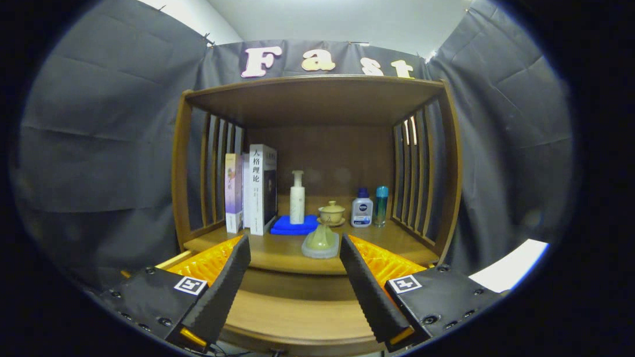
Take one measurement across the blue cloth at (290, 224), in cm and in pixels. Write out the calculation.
True span ≈ 11.6 cm
Edge pixels: (273, 224), (317, 224)
Span in pixels = 317 - 273 = 44 px
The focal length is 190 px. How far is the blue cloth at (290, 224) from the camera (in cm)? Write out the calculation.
Depth = focal length × true span / span in pixels = 190 × 11.6 / 44 = 50.1 cm
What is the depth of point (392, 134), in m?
0.590
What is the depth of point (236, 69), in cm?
118.1
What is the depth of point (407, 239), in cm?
37.9
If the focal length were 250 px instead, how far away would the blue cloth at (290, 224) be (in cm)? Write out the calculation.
Depth = focal length × true span / span in pixels = 250 × 11.6 / 44 = 65.9 cm
